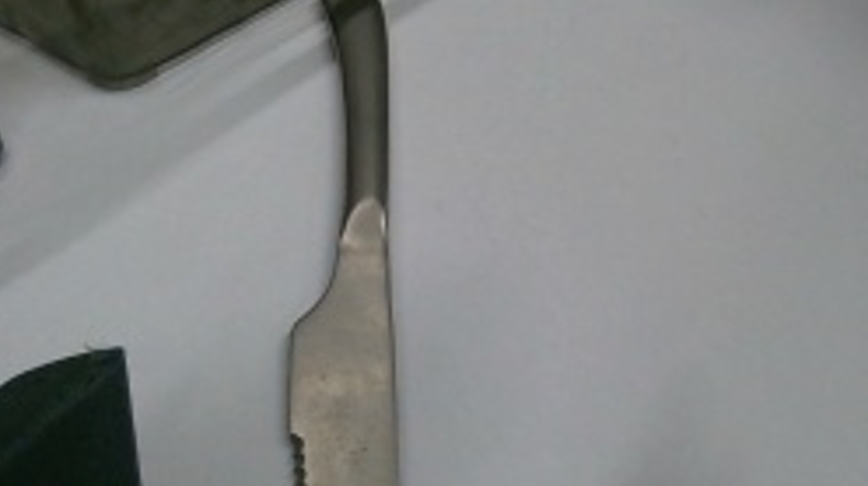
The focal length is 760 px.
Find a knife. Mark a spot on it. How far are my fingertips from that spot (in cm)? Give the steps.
Where the fingertips would meet: pixel (502, 375), depth: about 11.4 cm
Knife: pixel (341, 358), depth: about 15.5 cm
Ahead = object depth - fingertip depth = 15.5 - 11.4 = 4.1 cm
Right of the fingertips: about -2.9 cm
Down from the fingertips: about -0.1 cm
Straight-line distance = sqrt(ahead^2 + right^2 + down^2) = sqrt(4.1^2 + (-2.9)^2 + (-0.1)^2) = 5.0 cm
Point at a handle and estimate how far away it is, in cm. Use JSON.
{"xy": [351, 5], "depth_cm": 23.4}
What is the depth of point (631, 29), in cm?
25.5
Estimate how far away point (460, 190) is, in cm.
19.4
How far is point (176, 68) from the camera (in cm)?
21.3
